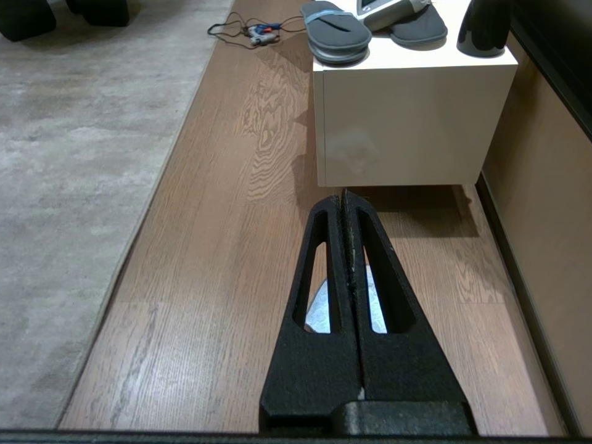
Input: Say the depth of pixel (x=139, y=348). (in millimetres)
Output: It's 820 mm away.
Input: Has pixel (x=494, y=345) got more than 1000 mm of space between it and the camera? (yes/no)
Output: No.
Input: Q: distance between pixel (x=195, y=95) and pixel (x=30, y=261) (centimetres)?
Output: It comes to 79.9 cm.
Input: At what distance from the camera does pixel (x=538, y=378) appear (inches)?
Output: Its depth is about 28.1 in.
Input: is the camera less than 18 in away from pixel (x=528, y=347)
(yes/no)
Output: No.
